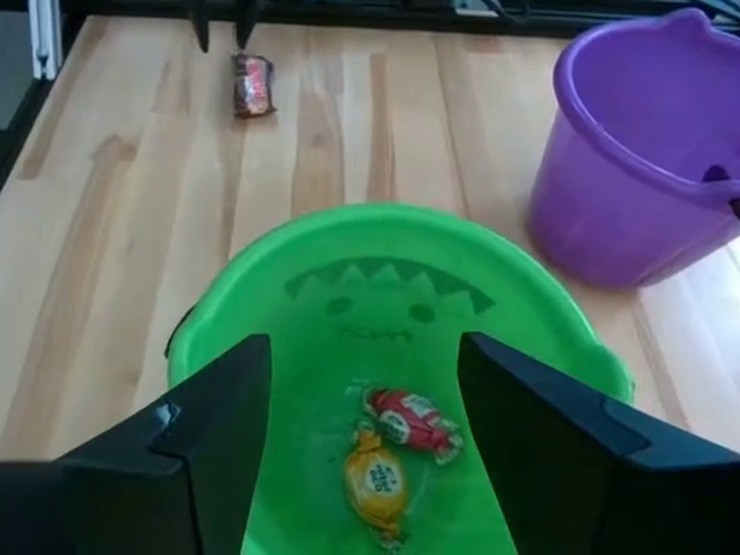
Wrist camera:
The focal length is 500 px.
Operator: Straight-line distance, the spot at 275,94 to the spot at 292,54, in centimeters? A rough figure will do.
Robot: They're about 7 centimeters apart.
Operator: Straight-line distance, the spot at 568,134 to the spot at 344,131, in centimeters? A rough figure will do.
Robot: They're about 20 centimeters apart.
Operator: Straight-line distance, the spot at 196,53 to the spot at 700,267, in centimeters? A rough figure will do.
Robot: They're about 49 centimeters apart.
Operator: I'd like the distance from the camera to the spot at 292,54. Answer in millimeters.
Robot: I'd estimate 506 millimeters.
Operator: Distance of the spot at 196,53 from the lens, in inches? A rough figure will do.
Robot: It's roughly 19 inches from the lens.
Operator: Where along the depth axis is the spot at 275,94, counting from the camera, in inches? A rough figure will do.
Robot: Estimated at 18 inches.
